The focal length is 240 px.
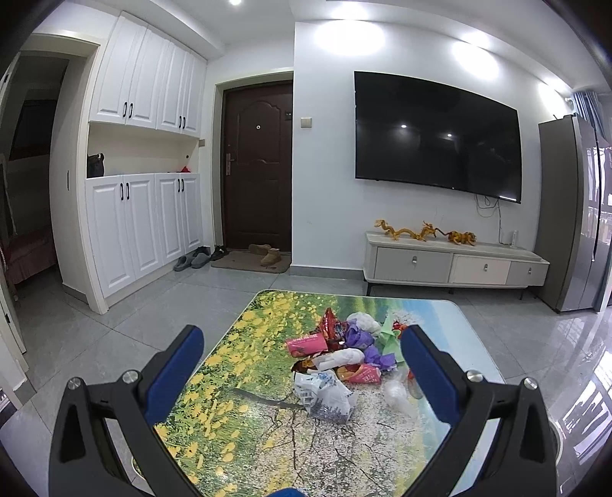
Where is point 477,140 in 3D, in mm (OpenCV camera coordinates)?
(1405, -935, 1313)

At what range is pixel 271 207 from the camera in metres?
2.496

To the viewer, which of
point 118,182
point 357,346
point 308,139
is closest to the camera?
point 357,346

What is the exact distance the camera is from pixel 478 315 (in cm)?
127.9

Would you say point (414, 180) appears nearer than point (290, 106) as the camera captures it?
Yes

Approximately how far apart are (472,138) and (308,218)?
1.543m

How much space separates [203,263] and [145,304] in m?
0.857

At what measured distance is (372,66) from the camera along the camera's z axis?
136.1cm

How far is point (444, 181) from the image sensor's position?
1.495 meters

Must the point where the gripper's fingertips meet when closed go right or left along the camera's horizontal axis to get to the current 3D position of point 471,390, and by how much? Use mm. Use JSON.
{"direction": "right", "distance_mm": 58}

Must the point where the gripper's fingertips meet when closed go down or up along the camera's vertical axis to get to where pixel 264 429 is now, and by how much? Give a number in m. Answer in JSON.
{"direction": "down", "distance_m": 0.203}

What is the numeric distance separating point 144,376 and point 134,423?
0.97 inches

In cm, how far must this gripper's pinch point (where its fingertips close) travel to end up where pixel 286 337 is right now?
36.9

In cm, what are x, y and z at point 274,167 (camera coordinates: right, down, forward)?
(-29.8, -96.3, 236.6)

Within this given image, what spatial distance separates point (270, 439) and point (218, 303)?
139.4cm

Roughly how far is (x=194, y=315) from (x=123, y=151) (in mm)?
1493

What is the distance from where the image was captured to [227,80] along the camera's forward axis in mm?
1939

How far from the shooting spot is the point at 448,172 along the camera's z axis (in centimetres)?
146.3

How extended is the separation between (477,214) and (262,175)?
2170mm

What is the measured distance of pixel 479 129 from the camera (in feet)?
4.185

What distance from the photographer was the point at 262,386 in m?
0.339

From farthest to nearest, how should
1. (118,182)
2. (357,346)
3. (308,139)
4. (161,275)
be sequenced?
1. (161,275)
2. (308,139)
3. (118,182)
4. (357,346)

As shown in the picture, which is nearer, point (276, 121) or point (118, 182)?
point (118, 182)

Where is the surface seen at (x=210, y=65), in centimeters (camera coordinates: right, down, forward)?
(-106.8, -223.4, 188.8)

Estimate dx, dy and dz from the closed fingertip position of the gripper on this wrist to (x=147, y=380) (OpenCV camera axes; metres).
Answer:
(-0.056, 0.010, -0.068)

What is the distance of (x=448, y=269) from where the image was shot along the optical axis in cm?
146.5

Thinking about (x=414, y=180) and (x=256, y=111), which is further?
(x=256, y=111)
